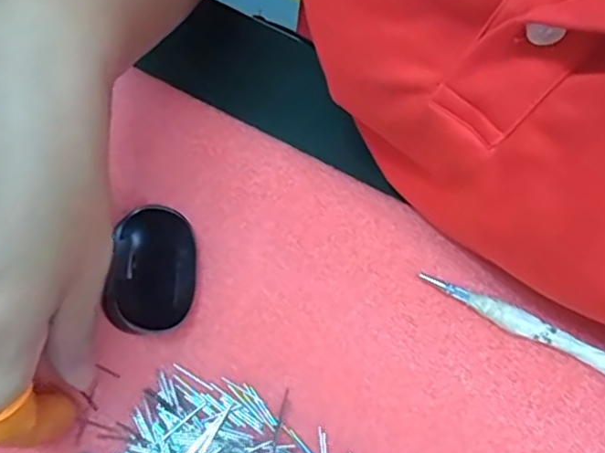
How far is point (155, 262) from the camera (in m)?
0.27
